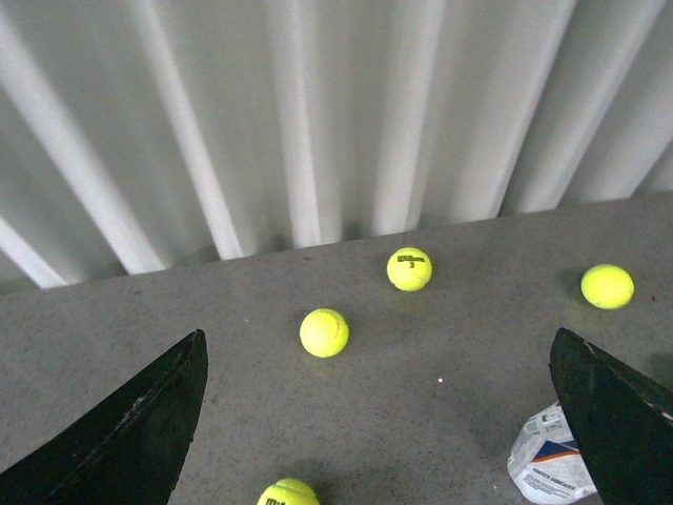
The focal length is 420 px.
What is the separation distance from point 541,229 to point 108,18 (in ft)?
2.401

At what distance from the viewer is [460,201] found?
0.755m

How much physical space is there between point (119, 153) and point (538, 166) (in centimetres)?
67.2

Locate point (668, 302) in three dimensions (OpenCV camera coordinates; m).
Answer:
(0.520, 0.068, 0.650)

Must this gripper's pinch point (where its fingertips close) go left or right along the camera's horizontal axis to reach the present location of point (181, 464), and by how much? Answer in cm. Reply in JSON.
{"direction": "left", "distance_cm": 4.2}

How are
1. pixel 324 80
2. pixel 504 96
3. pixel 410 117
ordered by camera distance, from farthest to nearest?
pixel 504 96 > pixel 410 117 > pixel 324 80

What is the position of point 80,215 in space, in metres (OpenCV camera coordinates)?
(-0.379, -0.065, 0.617)

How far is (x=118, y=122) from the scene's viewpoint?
51.6 centimetres

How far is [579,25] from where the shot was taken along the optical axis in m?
0.578

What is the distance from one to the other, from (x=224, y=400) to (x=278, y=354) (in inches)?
3.78

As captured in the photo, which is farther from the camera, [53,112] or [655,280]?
[655,280]

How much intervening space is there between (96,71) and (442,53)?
416mm

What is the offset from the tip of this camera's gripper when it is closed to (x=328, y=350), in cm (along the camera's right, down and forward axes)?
(-1.9, 10.2, 46.2)

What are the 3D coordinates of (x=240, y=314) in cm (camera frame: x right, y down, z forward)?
(-15.0, 8.6, 65.7)

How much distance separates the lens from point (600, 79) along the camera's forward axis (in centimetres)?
60.9

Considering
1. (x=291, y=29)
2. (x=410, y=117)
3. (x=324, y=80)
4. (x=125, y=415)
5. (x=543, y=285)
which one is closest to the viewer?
(x=125, y=415)

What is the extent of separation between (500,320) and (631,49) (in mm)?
422

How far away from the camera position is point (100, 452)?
0.208ft

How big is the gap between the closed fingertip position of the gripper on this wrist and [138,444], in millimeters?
53

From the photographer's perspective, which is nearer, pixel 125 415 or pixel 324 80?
pixel 125 415

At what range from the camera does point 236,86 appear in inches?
20.33

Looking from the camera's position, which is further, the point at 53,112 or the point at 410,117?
the point at 410,117

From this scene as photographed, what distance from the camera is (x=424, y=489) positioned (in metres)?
0.478

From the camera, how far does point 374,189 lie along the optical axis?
2.210 feet

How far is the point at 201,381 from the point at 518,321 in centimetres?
62.4

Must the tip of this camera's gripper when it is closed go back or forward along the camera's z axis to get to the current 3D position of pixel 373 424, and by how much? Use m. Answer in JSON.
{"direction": "forward", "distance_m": 0.431}

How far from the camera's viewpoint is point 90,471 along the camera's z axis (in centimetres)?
6.1
